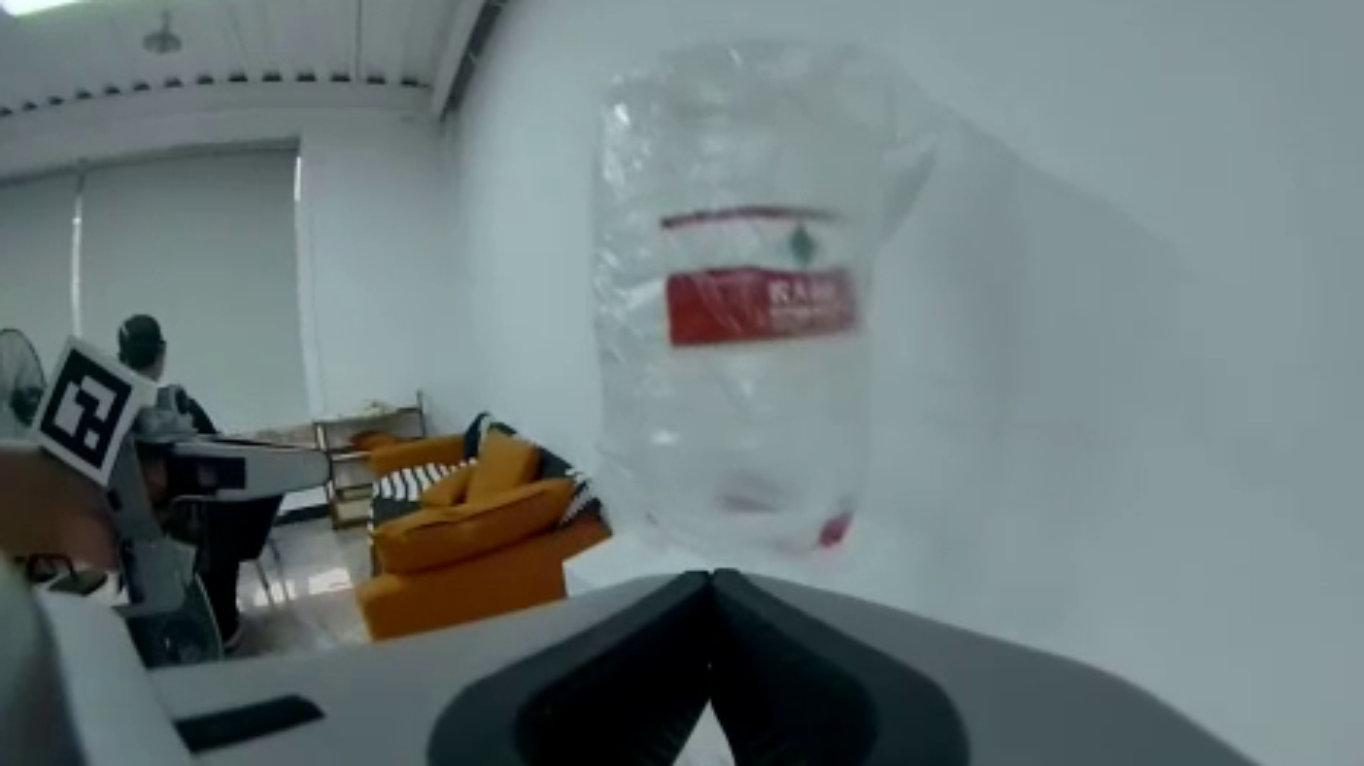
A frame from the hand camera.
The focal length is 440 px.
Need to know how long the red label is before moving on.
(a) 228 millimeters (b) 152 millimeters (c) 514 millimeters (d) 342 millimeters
b
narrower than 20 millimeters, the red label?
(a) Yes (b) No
b
